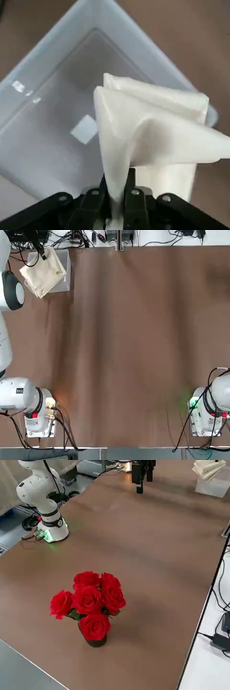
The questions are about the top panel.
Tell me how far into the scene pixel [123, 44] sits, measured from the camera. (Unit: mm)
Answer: 305 mm.
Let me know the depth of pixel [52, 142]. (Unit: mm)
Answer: 340 mm.
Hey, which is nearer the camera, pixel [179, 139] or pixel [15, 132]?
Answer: Pixel [179, 139].
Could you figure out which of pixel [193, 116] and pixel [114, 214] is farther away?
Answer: Pixel [193, 116].
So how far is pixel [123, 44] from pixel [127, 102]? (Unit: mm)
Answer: 201 mm.
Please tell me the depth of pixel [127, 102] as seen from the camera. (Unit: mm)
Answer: 134 mm.
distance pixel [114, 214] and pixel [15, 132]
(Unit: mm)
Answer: 275 mm.
